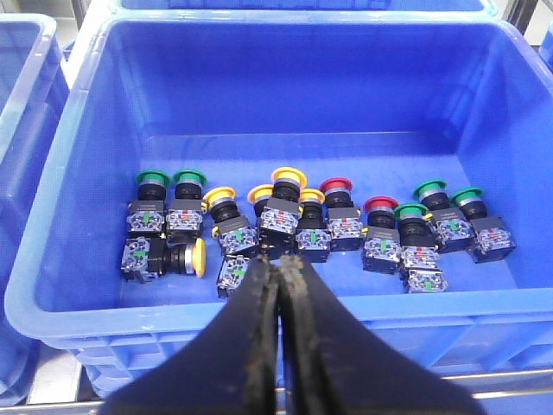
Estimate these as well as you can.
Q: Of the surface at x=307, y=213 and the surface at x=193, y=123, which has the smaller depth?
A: The surface at x=307, y=213 is in front.
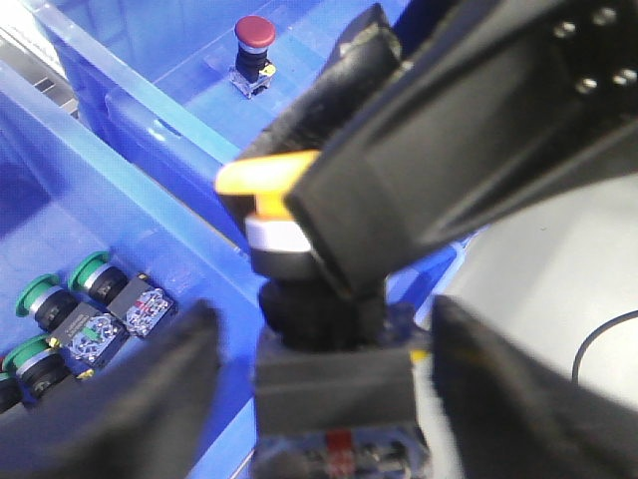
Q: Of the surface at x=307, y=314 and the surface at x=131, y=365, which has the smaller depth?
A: The surface at x=131, y=365 is in front.
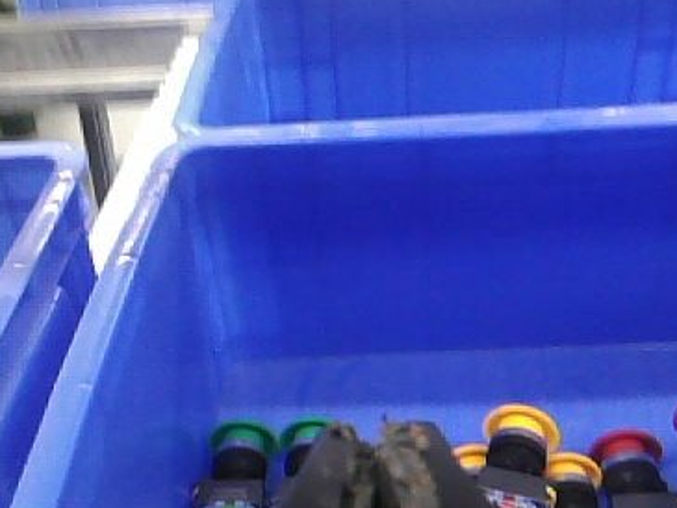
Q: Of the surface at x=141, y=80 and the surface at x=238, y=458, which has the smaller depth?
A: The surface at x=238, y=458 is in front.
